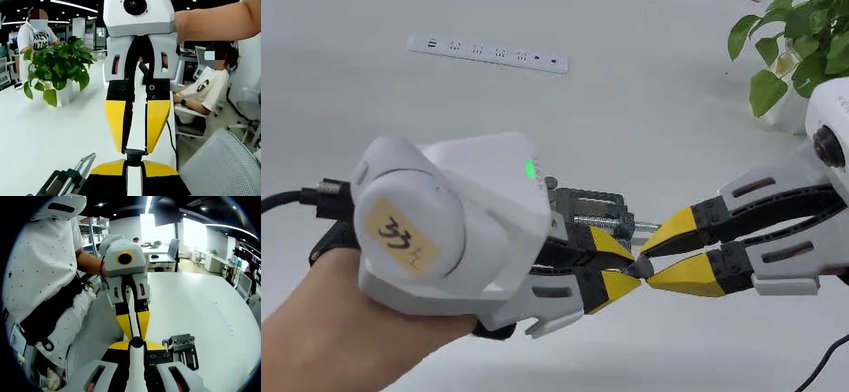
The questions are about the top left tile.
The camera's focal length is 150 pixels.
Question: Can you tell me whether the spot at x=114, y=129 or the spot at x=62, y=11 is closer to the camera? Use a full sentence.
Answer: Comparing how far the spot at x=114, y=129 and the spot at x=62, y=11 are from the camera, the nearer is the spot at x=114, y=129.

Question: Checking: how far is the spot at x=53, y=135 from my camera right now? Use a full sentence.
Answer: Relative to the camera, the spot at x=53, y=135 sits at a depth of 44.0 cm.

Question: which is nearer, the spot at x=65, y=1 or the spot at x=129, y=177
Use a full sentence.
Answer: Depth-wise, of the spot at x=65, y=1 and the spot at x=129, y=177, the nearer is the spot at x=129, y=177.

